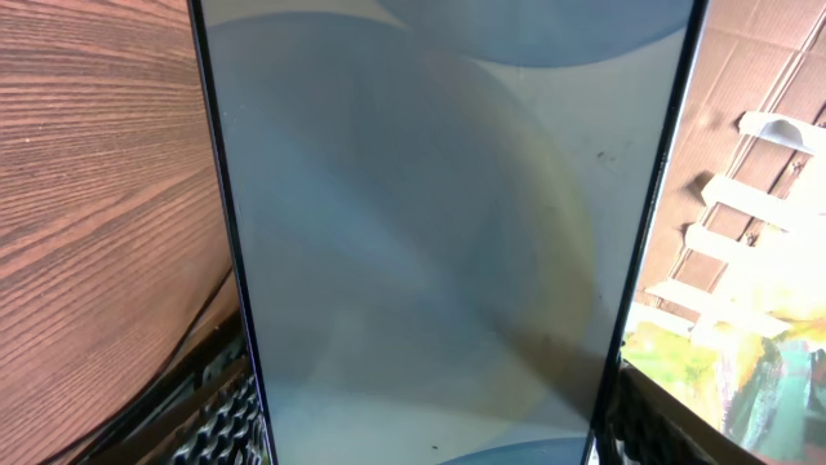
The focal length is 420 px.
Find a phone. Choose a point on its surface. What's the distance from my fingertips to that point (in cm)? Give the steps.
Where the fingertips would meet: at (409, 381), depth ≈ 9.5 cm
Phone: at (443, 129), depth ≈ 7.0 cm
Forward = object depth − fingertip depth = 7.0 − 9.5 = -2.5 cm
Right of the fingertips ≈ 0.6 cm
Down from the fingertips ≈ -5.1 cm
Total distance = √(forward² + right² + down²) = √((-2.5)² + 0.6² + (-5.1)²) = 5.7 cm
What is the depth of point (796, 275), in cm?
90.8
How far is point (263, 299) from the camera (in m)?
0.08
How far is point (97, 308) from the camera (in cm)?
29.1
